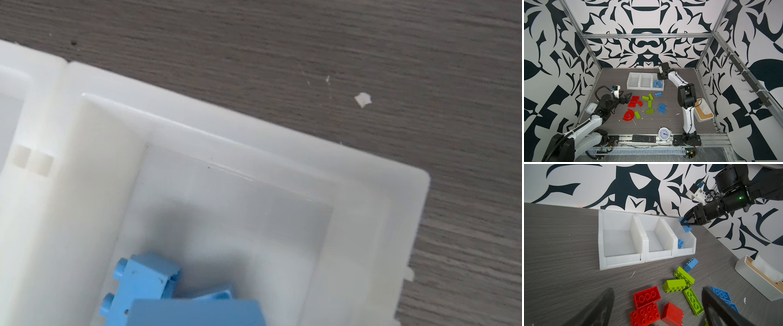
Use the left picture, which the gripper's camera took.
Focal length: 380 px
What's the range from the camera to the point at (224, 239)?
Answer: 19.0 cm.
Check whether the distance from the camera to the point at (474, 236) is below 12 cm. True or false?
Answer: False.
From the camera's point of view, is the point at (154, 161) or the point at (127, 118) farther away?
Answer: The point at (154, 161).
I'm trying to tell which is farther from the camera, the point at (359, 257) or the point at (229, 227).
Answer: The point at (229, 227).
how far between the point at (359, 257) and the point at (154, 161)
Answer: 11.4 cm.
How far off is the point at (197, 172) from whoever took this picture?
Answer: 19.5 cm.
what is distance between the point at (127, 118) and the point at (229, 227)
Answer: 7.7 cm.
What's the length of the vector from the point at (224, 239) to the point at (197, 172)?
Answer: 3.5 cm.
